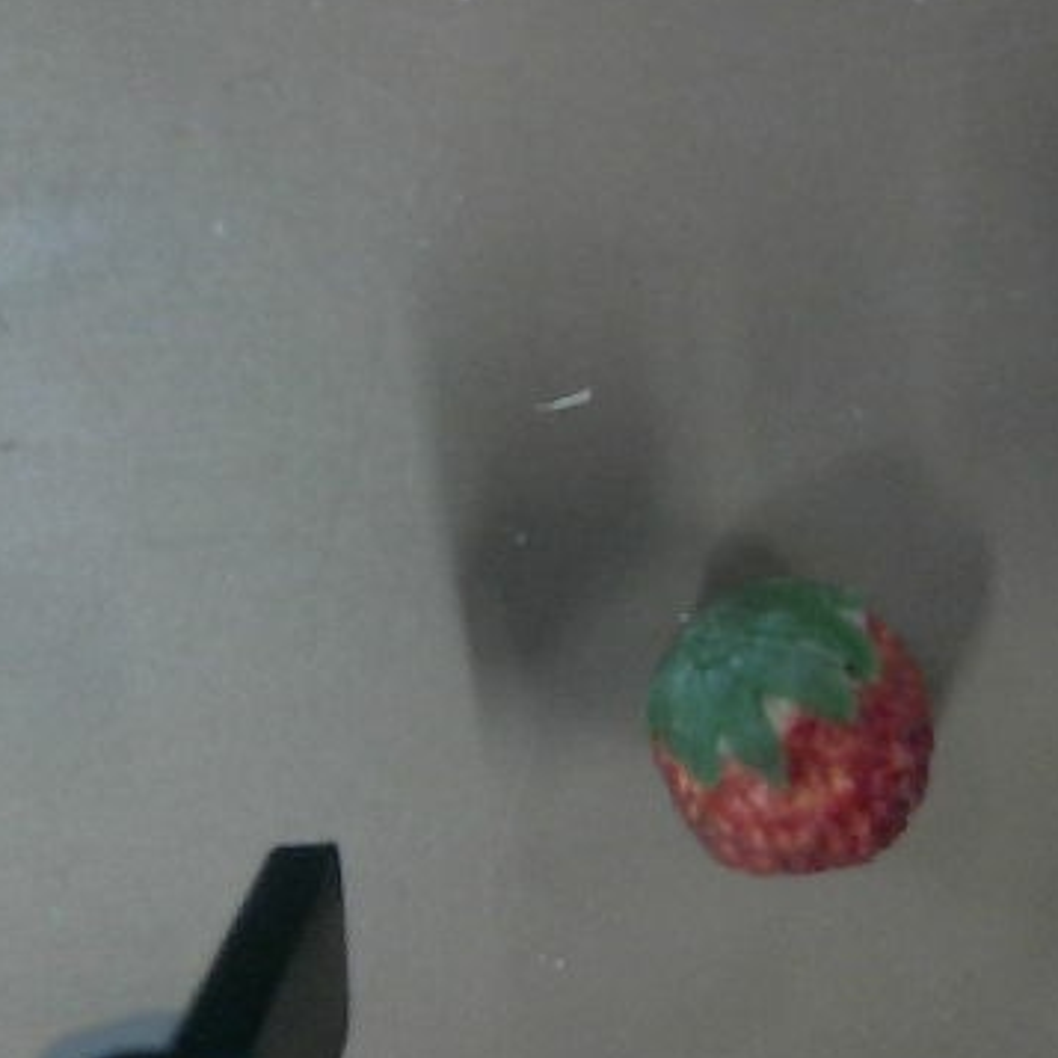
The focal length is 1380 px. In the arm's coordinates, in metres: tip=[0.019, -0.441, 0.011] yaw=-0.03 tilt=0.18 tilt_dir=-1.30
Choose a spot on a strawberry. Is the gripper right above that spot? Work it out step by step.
Strawberry: pixel (789, 709)
Going straight down, the gripper lands at: (691, 791)
Error right in the picture: about 0.008 m
Error up in the picture: about 0.026 m
Picture right, in the arm's axes = (cos(yaw), sin(yaw)) = (cos(-0.03), sin(-0.03)) = (1.000, -0.030)
Picture up, in the arm's axes = (-sin(yaw), cos(yaw)) = (0.030, 1.000)
Move = error right * picture right + error up * picture up = 0.008 * (1.000, -0.030) + 0.026 * (0.030, 1.000) = (0.009, 0.026) m
Target = tip + move = (0.019, -0.441) + (0.009, 0.026) = (0.028, -0.415) m
Distance to move = sqrt(0.009^2 + 0.026^2) = 0.028 m
Lined up (within 0.02 m)? 0.028 >= 0.02, so no
